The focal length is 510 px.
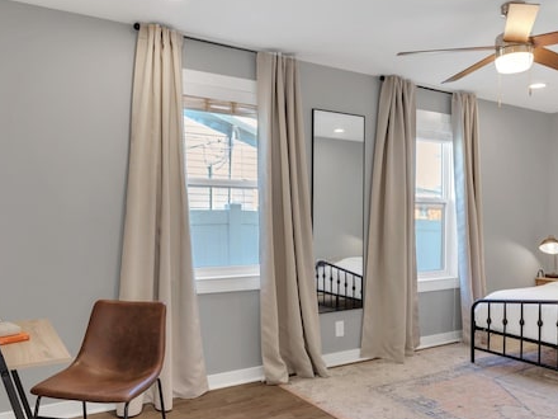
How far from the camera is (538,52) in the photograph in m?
2.99

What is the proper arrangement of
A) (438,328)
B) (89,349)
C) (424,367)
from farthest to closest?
(438,328) > (424,367) > (89,349)

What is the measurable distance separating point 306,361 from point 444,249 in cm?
212

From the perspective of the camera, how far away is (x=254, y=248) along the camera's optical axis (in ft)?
12.9

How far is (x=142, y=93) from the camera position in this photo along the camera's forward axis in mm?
3319

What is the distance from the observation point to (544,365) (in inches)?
155

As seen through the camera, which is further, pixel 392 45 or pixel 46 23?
pixel 392 45

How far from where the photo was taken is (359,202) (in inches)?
173

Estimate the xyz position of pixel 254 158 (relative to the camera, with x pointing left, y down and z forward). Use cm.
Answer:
(19, -39, 393)

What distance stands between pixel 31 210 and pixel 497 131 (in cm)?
458

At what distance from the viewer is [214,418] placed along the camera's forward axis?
312cm

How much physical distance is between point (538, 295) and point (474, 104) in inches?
78.1

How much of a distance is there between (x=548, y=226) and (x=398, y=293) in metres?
2.61

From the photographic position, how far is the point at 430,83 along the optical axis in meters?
4.75

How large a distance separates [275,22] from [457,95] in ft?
8.04

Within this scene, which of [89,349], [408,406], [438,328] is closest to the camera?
[89,349]

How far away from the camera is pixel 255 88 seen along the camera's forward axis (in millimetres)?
3868

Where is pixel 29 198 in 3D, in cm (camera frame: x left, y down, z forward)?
(149, -6, 304)

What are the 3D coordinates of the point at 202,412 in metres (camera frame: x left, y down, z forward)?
(0.49, 1.29, 3.22)

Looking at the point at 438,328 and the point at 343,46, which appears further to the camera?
the point at 438,328

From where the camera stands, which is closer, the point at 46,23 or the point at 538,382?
the point at 46,23

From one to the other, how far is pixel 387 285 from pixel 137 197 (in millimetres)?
2337

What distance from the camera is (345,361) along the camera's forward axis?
14.2 feet
